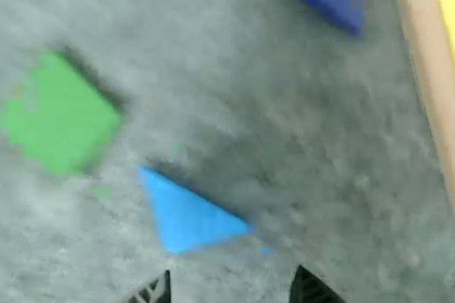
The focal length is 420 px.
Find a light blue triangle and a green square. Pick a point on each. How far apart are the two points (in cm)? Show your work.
Light blue triangle: at (191, 219), depth ≈ 15.4 cm
Green square: at (60, 123), depth ≈ 14.9 cm
Offset across the image ≈ 5.7 cm
Depth offset = 15.4 - 14.9 = 0.5 cm
Distance = sqrt(offset across the image^2 + depth offset^2) = sqrt(5.7^2 + 0.5^2) = 5.7 cm
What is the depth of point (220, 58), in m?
0.153
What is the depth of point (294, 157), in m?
0.157
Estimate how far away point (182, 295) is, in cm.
16.4
